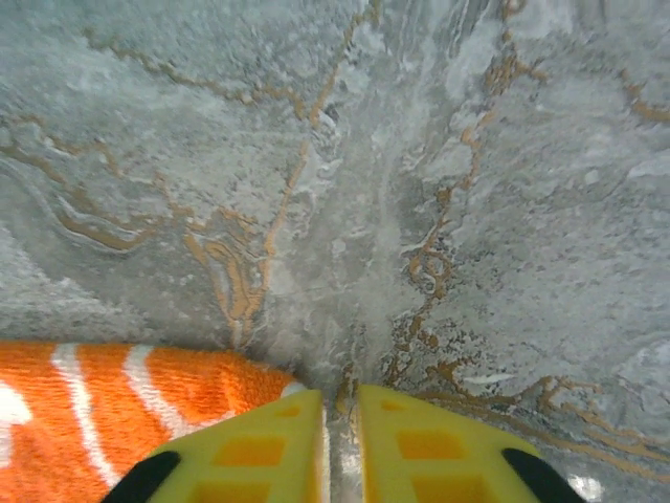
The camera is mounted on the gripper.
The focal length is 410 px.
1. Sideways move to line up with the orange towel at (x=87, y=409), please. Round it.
3 inches left, more or less.
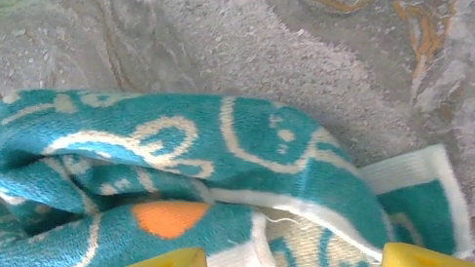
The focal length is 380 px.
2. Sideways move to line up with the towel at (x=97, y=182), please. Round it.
3 inches left, more or less.
